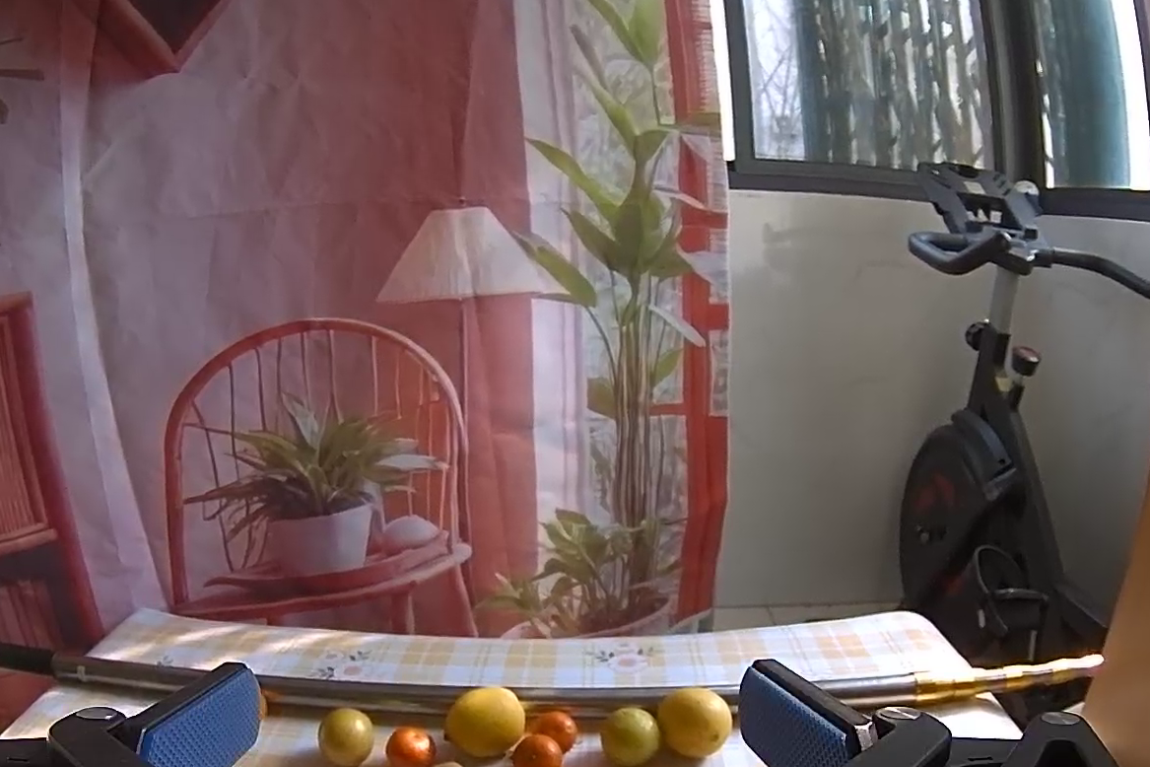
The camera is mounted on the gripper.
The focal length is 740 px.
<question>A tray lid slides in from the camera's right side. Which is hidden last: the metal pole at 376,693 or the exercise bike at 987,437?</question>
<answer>the metal pole</answer>
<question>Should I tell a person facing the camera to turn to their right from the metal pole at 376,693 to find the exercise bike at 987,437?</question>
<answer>no</answer>
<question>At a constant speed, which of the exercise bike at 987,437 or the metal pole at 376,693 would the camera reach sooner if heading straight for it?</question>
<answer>the metal pole</answer>
